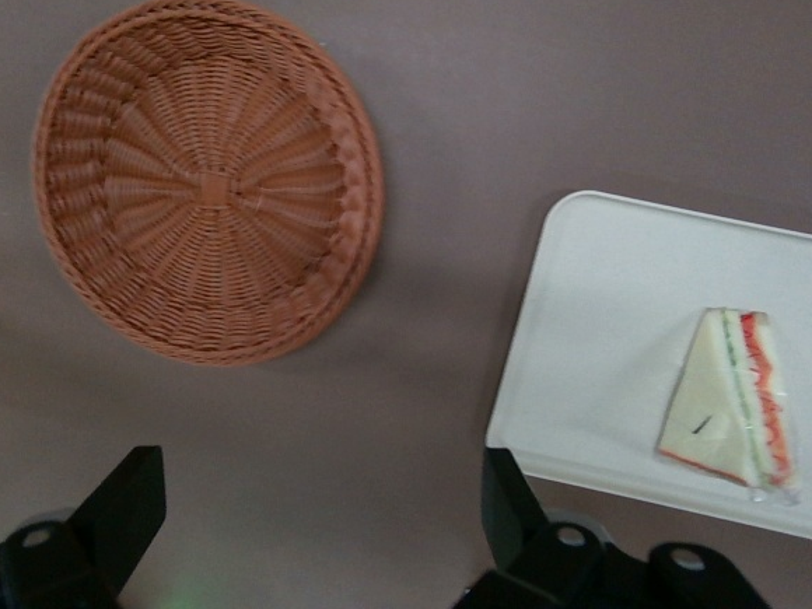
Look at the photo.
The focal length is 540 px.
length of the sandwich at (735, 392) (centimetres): 14.8
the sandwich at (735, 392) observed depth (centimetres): 45.3
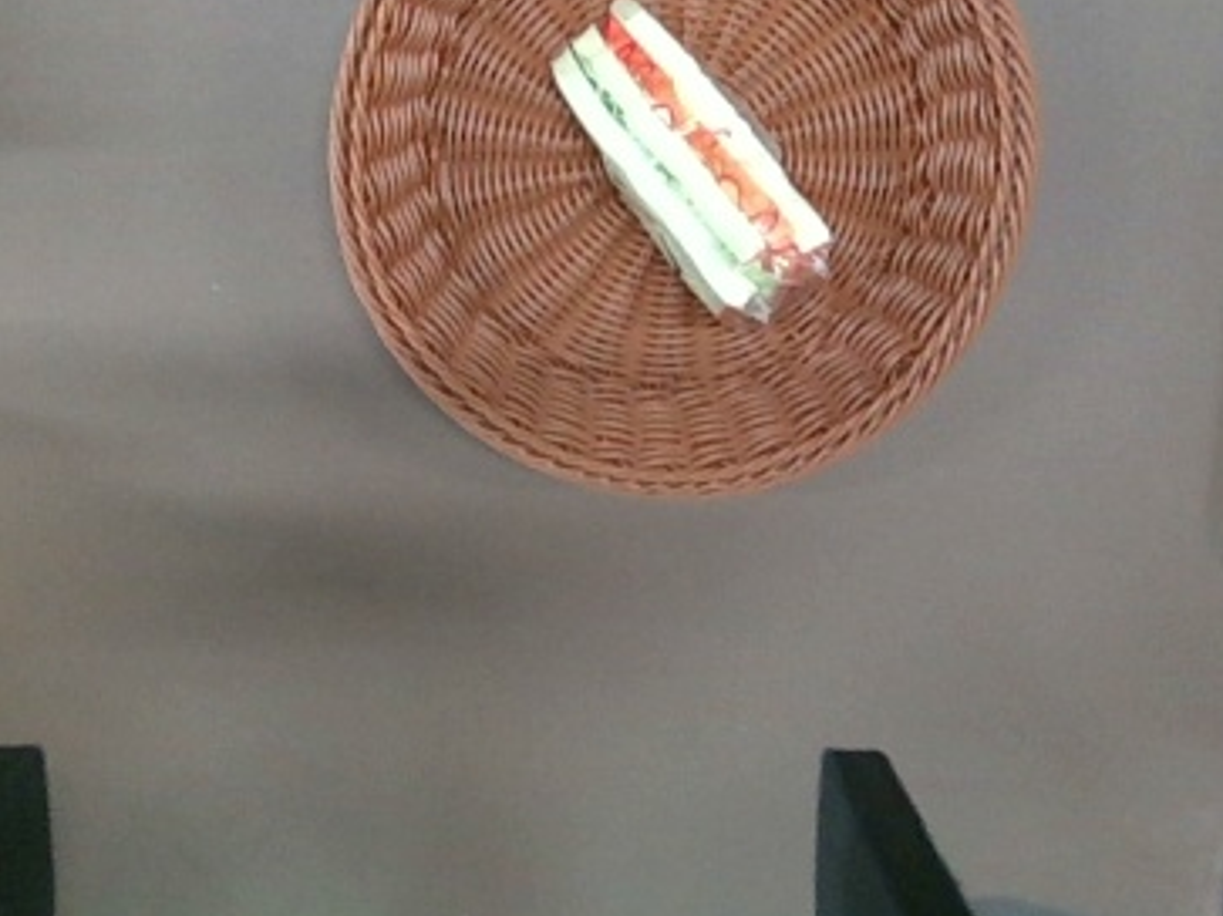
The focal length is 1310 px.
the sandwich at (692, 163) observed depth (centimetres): 50.4
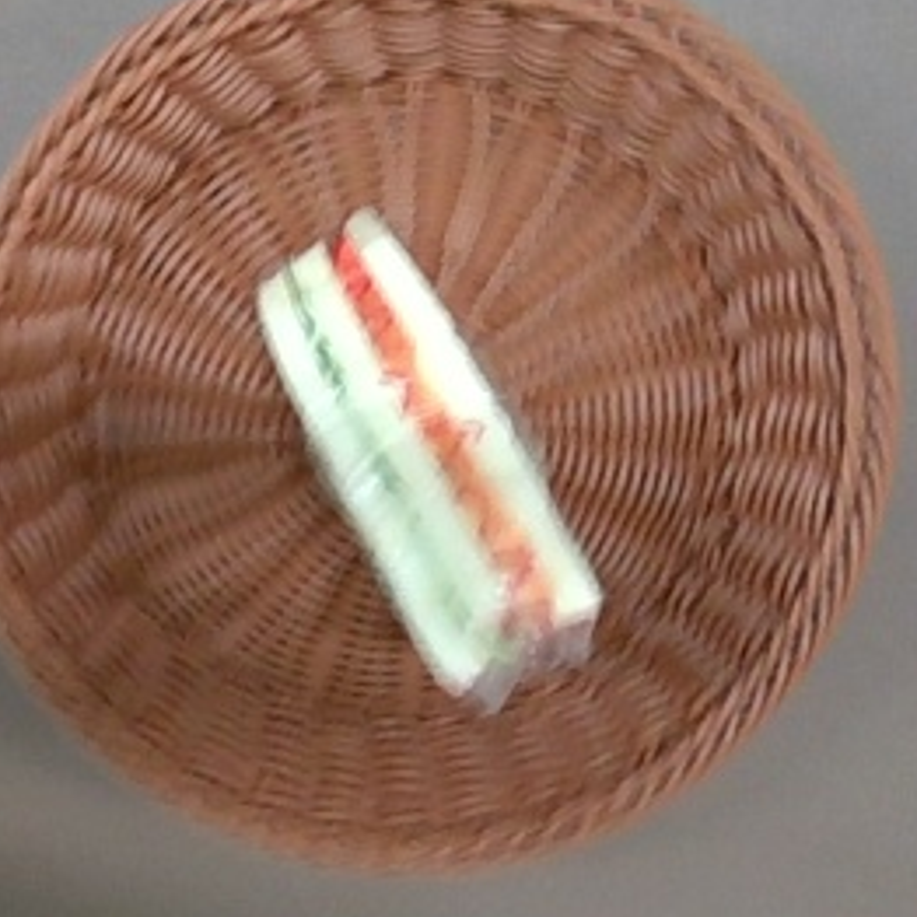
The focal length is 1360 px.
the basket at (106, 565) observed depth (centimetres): 46.9
